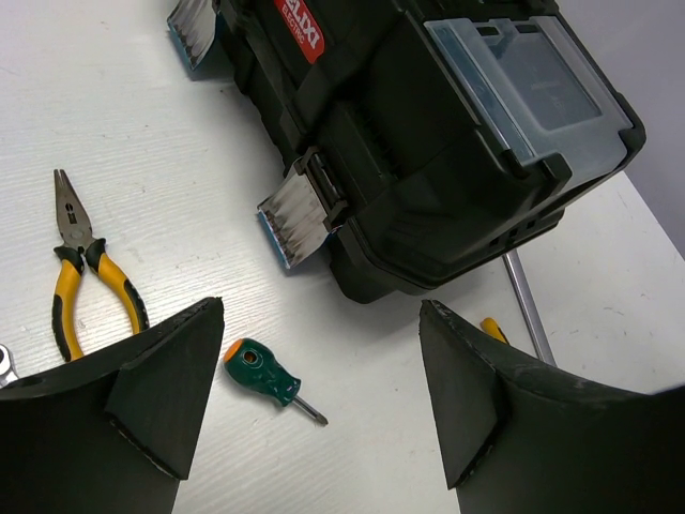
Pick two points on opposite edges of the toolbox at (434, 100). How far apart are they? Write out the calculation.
Real span: about 25.7 cm
Edges: (283, 162), (579, 42)
Apparent span = sqrt((579 - 283)^2 + (162 - 42)^2) = 319 px
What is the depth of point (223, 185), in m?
0.383
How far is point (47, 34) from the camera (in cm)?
37.1
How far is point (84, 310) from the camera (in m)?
0.301
